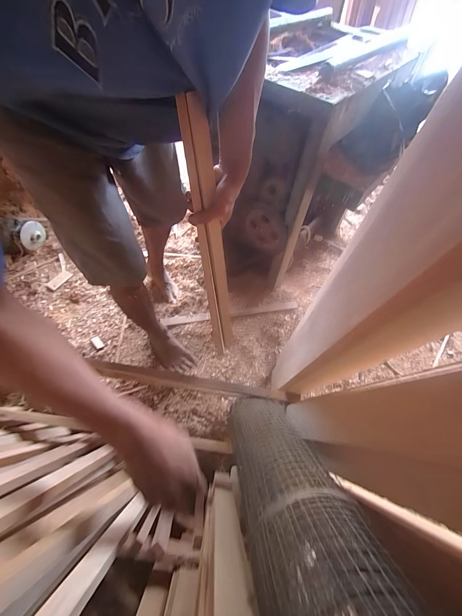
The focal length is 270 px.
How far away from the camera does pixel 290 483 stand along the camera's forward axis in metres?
0.276

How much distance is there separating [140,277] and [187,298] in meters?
0.474

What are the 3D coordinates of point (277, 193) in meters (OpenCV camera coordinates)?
(0.139, -0.343, 0.811)

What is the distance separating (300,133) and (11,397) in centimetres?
111.4

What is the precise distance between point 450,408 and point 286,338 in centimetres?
66.4

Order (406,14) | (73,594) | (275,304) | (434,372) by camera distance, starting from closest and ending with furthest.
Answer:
(434,372) < (73,594) < (275,304) < (406,14)

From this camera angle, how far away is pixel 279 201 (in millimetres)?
816

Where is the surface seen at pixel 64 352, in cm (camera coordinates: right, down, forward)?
(-18.2, 4.9, 29.6)

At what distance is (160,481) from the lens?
0.321 metres

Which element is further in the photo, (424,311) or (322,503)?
(322,503)

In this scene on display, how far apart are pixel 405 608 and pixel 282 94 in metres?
0.811

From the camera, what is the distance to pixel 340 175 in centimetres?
73.6

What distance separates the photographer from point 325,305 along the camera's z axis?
35.4 centimetres

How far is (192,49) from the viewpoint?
0.953 feet

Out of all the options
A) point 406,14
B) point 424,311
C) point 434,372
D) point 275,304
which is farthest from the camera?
point 406,14

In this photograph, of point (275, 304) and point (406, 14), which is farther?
point (406, 14)

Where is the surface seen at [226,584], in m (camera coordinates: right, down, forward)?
(-0.007, 0.446, 0.437)

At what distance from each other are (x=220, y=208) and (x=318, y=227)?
1.061 meters

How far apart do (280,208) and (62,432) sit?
3.020 ft

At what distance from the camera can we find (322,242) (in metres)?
1.385

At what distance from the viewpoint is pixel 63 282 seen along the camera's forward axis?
3.753 feet

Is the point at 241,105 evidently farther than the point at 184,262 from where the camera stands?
No

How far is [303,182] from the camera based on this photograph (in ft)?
2.345
